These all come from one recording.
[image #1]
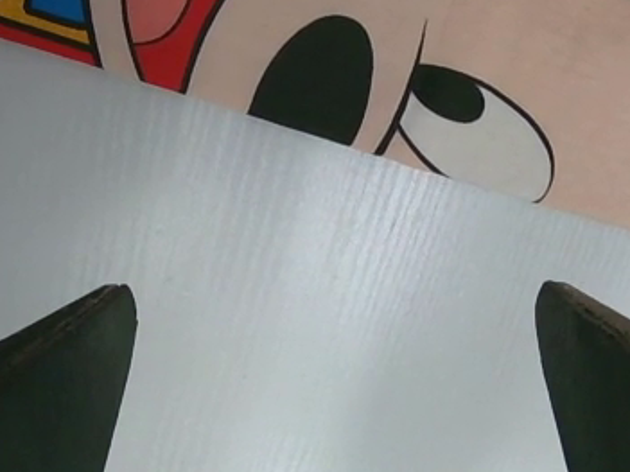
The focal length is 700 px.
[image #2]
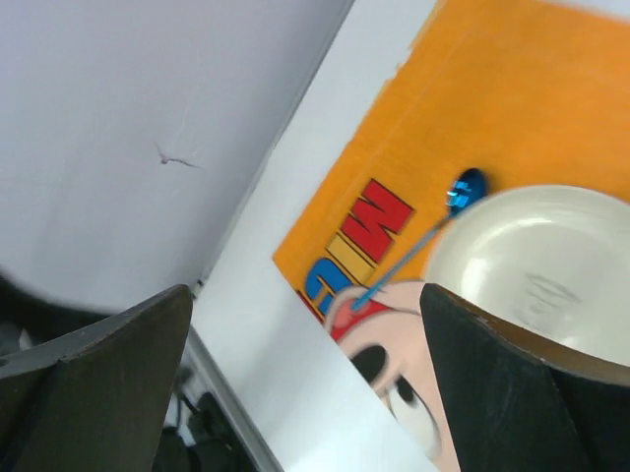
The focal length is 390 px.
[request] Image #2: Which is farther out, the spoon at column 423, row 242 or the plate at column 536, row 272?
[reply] The spoon.
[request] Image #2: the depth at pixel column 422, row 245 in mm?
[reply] 413 mm.
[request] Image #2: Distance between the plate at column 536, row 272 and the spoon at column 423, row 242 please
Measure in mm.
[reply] 113 mm.
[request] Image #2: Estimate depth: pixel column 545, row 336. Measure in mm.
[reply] 324 mm.
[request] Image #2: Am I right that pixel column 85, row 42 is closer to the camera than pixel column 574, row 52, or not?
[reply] No.
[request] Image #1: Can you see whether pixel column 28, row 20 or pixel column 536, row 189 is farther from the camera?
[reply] Pixel column 536, row 189.
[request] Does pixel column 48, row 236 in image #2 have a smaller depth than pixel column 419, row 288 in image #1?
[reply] No.
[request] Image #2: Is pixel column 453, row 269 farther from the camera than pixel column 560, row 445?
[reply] Yes.
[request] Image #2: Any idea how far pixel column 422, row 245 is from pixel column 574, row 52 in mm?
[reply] 225 mm.
